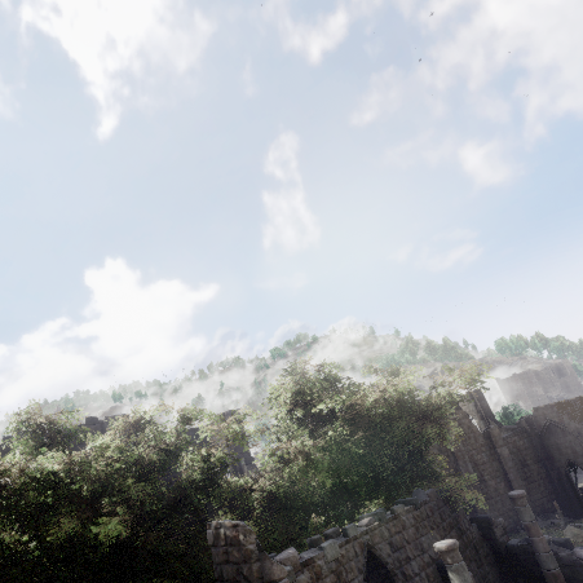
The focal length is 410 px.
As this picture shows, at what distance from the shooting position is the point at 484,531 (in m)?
19.2

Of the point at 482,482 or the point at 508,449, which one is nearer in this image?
the point at 482,482

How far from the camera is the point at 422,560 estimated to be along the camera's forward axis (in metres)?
14.5

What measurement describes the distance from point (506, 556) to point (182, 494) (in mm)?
14487

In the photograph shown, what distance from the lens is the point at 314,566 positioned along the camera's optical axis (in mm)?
10864

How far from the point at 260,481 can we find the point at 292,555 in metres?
8.34

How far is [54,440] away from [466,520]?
16572mm

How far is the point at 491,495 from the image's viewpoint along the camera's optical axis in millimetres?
40748

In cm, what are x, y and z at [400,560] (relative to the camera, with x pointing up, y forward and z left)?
(-855, 1364, -333)

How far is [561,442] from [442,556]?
134 feet

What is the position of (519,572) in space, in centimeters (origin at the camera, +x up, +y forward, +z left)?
(-1181, 1859, -939)

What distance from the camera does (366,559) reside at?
41.1ft

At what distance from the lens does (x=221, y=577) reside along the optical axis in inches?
374

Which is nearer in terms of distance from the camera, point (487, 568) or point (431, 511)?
point (431, 511)

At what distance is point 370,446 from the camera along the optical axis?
59.6 feet

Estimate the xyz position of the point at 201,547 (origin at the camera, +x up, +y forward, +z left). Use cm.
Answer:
(-978, 1562, 355)

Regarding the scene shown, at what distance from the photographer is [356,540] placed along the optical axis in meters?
12.5

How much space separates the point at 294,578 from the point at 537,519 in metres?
40.1

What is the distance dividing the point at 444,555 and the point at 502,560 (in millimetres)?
9852

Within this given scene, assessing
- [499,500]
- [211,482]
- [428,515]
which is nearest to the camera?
[211,482]

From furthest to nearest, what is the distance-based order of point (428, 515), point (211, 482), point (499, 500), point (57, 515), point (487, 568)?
point (499, 500)
point (487, 568)
point (428, 515)
point (211, 482)
point (57, 515)

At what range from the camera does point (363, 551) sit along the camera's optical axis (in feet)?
41.3

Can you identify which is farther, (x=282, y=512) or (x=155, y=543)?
(x=282, y=512)
